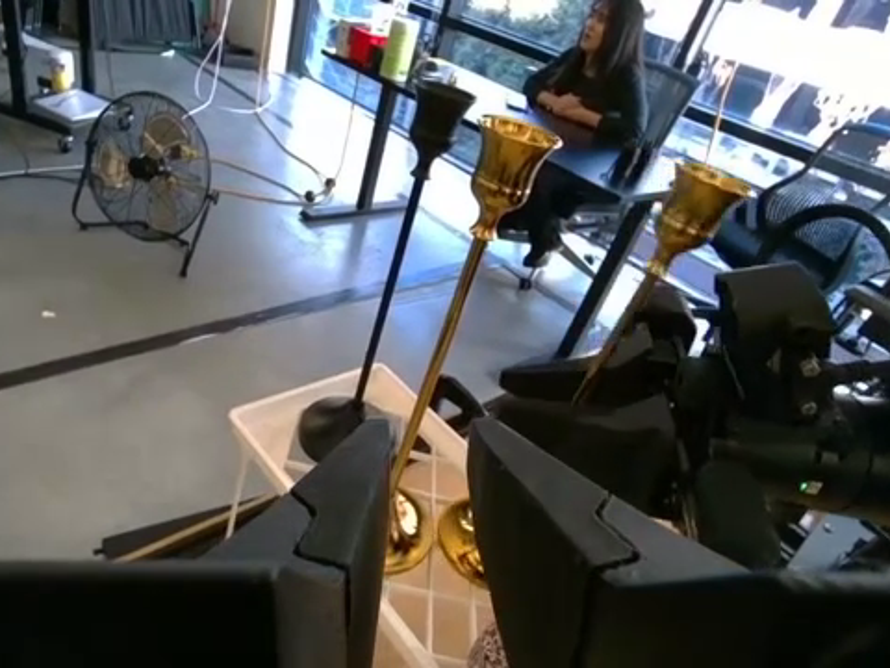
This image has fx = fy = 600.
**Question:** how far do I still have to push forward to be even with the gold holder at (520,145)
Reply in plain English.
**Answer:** In the pointing direction, the distance still to close between the jaws and the gold holder at (520,145) is 5.5 inches.

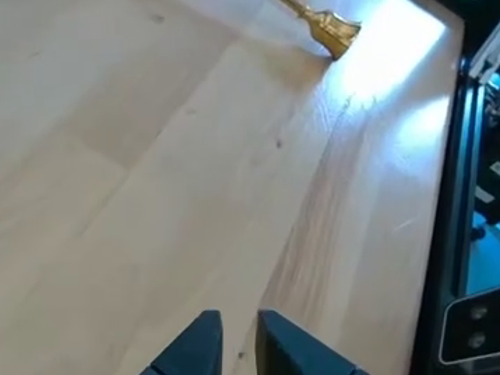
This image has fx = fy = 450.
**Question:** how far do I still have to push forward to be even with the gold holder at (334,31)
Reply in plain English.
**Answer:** In the pointing direction, the distance still to close between the jaws and the gold holder at (334,31) is 10.5 inches.

